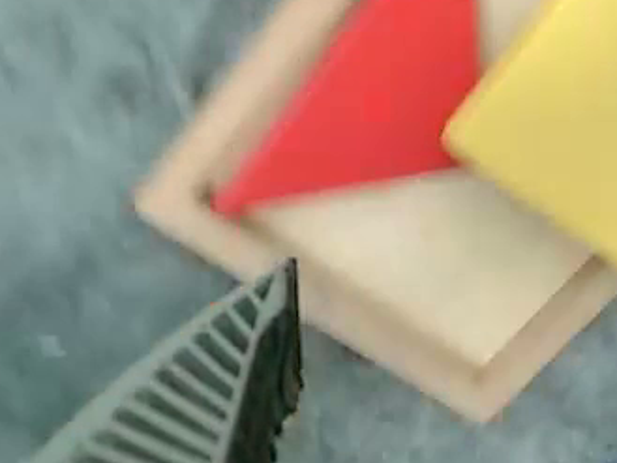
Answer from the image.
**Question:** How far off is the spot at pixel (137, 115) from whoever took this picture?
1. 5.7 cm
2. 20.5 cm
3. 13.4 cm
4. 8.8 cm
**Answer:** 2

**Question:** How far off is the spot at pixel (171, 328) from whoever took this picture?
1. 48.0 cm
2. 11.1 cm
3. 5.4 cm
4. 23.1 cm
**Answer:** 4

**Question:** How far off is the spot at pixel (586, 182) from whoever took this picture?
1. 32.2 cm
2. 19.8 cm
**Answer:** 2

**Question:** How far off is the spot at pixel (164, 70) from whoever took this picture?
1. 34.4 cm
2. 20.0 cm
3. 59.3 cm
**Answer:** 2

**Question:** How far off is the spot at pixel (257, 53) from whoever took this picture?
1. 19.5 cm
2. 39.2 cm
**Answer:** 1

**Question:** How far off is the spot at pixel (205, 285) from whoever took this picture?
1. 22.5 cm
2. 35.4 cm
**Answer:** 1

